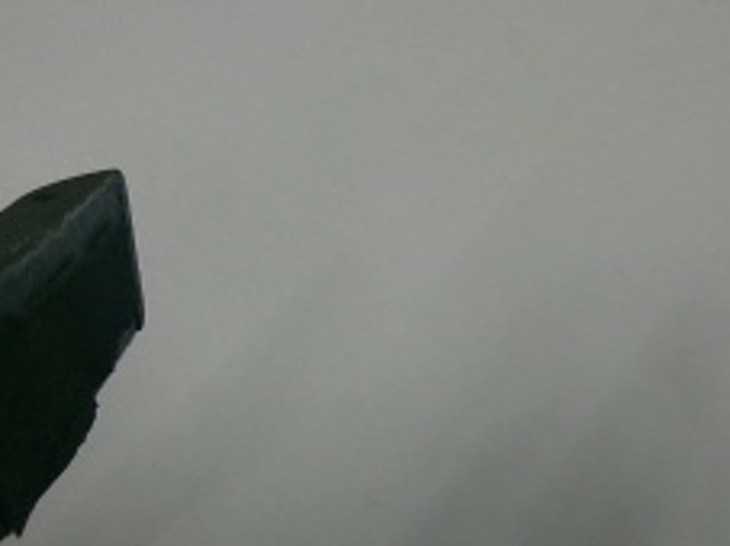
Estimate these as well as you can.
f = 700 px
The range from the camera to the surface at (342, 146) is 205 mm.
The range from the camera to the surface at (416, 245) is 172 mm.
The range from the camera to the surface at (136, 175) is 220 mm.
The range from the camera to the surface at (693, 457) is 124 mm.
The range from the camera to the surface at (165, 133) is 231 mm.
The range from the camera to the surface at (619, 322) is 145 mm.
